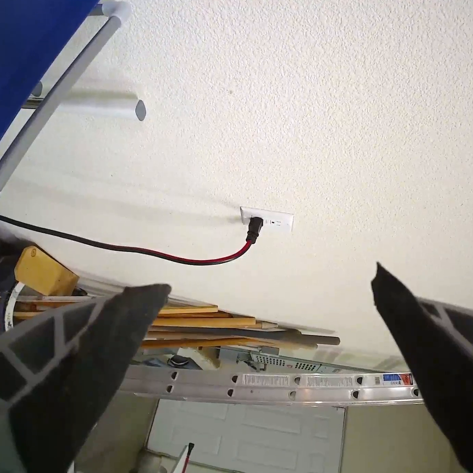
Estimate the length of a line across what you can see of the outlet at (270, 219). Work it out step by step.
Real size ≈ 11.6 cm
Endpoints: (240, 214), (293, 223)
Apparent size = √((293 - 240)² + (223 - 214)²) = 54 px
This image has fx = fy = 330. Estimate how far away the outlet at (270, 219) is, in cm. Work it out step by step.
Distance = focal length · real size / apparent size = 330 · 11.6 / 54 = 70.9 cm
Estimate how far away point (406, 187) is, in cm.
55.9
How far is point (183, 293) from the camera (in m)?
1.30
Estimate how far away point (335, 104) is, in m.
0.45
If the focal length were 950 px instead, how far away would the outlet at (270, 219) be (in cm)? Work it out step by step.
Distance = focal length · real size / apparent size = 950 · 11.6 / 54 = 204.1 cm
